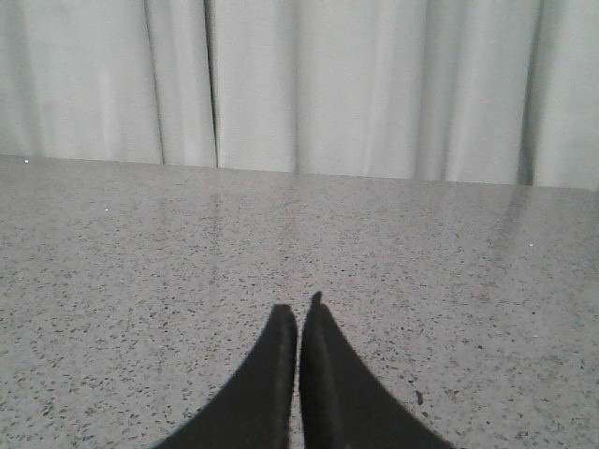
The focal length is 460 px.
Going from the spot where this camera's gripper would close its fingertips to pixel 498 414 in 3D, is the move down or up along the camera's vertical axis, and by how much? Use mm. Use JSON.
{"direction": "down", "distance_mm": 69}

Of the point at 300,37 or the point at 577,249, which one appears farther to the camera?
the point at 300,37

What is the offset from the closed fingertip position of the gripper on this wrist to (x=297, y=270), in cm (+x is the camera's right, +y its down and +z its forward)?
(-0.2, 1.7, 24.0)

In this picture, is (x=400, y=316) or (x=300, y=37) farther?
(x=300, y=37)

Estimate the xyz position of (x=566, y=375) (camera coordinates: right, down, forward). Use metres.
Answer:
(0.147, 0.094, 0.258)

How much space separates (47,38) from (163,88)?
0.151 metres

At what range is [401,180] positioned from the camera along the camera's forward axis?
604 millimetres

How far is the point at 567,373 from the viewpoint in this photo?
10.22 inches

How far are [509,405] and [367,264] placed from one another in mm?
158

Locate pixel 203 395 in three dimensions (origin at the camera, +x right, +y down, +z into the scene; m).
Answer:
(-0.048, 0.094, 0.232)

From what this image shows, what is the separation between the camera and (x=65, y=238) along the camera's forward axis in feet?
1.310

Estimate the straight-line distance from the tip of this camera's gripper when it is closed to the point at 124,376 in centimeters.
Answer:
16.5

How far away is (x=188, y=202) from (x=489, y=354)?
0.329 metres

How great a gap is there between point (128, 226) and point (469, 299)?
0.975 ft

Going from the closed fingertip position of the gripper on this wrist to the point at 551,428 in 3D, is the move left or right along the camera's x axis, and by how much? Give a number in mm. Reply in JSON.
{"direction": "right", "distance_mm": 120}

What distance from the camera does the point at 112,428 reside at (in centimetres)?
21.1

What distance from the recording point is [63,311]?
295 mm

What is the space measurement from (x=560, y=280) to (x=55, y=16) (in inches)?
24.24

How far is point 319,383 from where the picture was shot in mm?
79

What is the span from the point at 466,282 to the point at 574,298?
0.074 metres

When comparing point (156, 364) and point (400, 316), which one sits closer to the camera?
point (156, 364)

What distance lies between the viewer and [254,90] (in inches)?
22.95

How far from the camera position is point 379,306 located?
1.035 ft

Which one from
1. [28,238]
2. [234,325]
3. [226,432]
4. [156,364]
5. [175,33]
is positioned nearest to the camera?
[226,432]

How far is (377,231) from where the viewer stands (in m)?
0.437

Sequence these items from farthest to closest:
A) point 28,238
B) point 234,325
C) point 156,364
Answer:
point 28,238, point 234,325, point 156,364

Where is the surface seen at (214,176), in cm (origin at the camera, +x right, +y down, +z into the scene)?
(-10.8, -3.8, 58.5)
